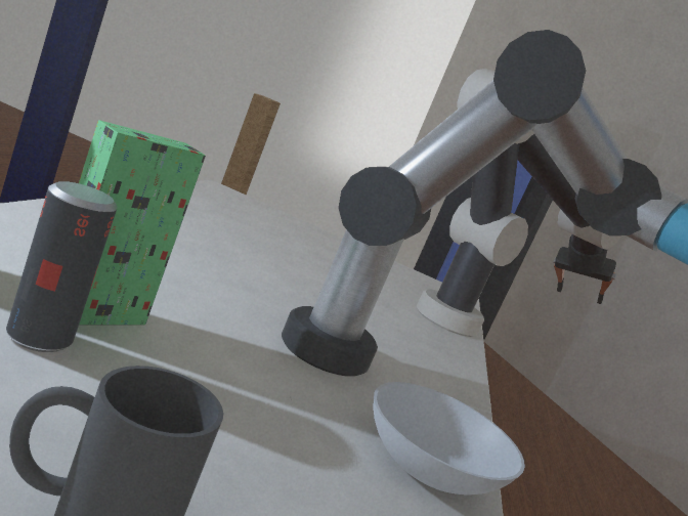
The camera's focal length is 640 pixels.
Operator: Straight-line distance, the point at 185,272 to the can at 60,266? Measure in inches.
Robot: 13.1 inches.
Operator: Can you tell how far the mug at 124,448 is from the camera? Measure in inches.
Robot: 12.7 inches.
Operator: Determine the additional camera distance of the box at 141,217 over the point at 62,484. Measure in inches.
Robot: 9.1 inches.
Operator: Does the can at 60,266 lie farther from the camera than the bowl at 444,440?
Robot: No.
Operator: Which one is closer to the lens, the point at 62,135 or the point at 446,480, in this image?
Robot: The point at 446,480.
